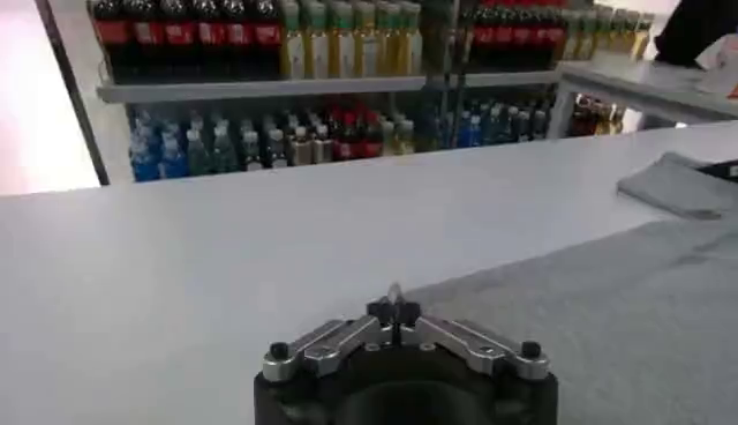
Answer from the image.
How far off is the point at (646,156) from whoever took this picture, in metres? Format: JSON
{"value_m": 0.404}

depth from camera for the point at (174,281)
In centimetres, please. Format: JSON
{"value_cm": 21.6}

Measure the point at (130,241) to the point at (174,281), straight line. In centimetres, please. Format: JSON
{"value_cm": 5.4}

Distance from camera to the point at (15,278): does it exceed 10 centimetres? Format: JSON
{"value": true}

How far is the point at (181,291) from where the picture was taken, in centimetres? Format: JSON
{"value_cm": 21.0}

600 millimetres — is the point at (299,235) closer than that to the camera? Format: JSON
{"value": true}

